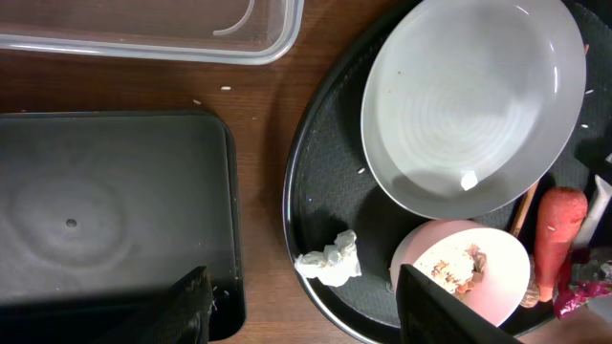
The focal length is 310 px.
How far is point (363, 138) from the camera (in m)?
0.232
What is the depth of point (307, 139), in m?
0.238
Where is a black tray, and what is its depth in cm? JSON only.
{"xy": [337, 201], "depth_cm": 26.8}
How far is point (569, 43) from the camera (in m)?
0.234
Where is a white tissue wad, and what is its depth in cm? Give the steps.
Position in the image: (332, 264)
Endpoints: (306, 277), (355, 251)
Apparent size = sqrt((355 - 306)^2 + (277 - 251)^2) = 55 px
Real size: about 4.7 cm
Distance from the camera = focal length * real size / apparent size = 310 * 4.7 / 55 = 26.5 cm
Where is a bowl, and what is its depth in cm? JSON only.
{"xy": [474, 92], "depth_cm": 25.3}
